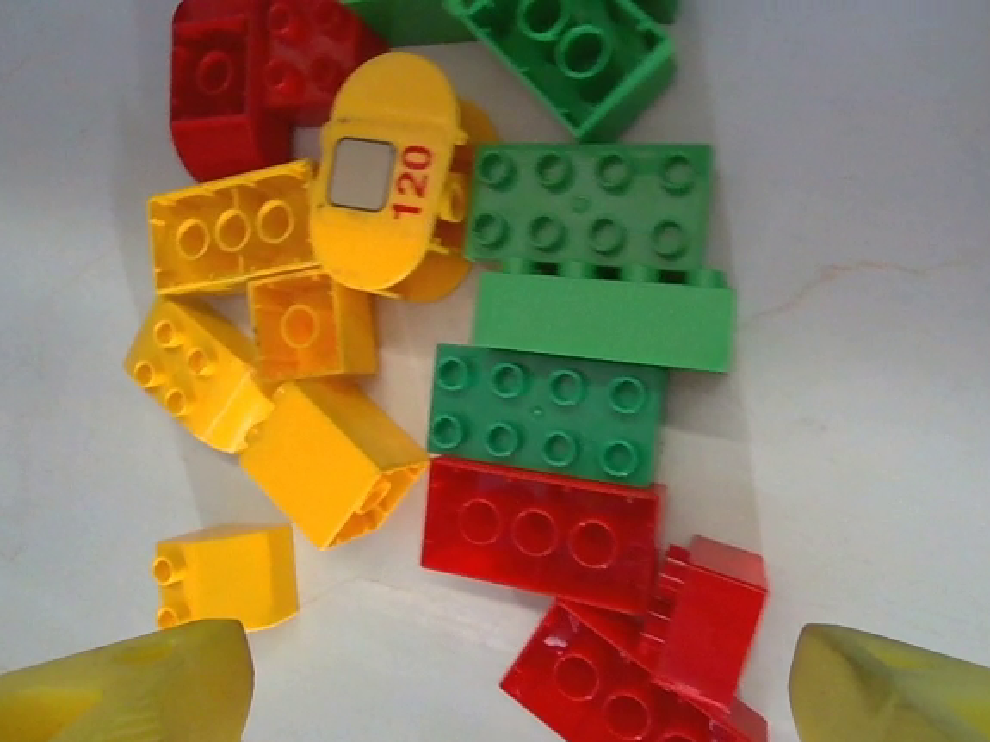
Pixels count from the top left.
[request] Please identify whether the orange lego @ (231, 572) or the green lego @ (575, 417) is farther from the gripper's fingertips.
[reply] orange lego
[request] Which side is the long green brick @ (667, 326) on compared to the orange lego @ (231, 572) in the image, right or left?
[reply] right
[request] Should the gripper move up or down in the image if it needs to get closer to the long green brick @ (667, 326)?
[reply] up
